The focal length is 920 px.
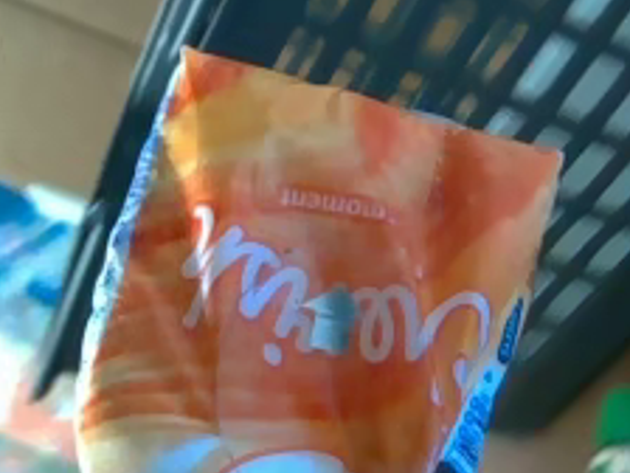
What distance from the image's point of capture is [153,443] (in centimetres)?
8.7

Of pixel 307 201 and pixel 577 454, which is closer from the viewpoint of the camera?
pixel 307 201

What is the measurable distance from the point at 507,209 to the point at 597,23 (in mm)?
277

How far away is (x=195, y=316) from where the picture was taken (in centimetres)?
9.1

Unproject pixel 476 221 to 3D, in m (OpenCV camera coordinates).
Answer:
(0.017, -0.002, 0.099)

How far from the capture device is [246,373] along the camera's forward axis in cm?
9.0

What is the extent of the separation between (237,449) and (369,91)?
286 millimetres

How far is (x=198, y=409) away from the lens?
8.9 cm

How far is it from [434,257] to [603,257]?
365mm

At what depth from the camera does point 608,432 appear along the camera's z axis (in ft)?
1.24

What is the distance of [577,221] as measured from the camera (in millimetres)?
422

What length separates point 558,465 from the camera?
20.25 inches

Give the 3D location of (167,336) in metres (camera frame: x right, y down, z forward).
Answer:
(-0.015, 0.010, 0.091)

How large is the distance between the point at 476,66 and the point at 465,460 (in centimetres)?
28.2

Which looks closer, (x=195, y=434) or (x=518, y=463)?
(x=195, y=434)

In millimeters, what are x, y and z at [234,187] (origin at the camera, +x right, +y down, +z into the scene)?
(-8, -5, 95)

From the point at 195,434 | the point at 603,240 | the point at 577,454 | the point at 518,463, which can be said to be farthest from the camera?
the point at 518,463

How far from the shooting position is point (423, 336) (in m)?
0.09

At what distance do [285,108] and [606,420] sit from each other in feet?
1.06

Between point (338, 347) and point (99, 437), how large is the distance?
0.03m

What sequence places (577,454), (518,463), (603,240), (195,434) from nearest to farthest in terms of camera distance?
(195,434)
(603,240)
(577,454)
(518,463)

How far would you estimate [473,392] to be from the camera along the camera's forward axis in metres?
0.10
